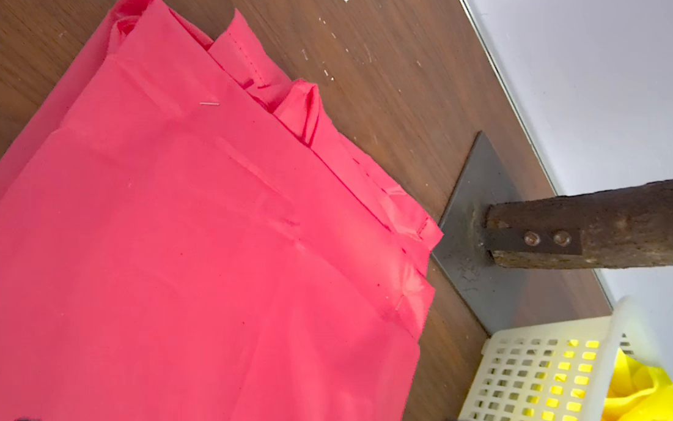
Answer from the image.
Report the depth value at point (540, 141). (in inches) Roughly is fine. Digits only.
22

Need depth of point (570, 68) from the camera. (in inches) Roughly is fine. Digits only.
19

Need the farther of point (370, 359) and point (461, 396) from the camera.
point (461, 396)

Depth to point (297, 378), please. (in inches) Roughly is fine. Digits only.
10

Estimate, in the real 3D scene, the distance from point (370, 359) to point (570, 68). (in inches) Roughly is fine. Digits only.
15

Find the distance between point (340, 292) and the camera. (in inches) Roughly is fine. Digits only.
11

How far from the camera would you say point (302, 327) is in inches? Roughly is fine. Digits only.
10

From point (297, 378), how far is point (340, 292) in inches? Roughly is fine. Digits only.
2

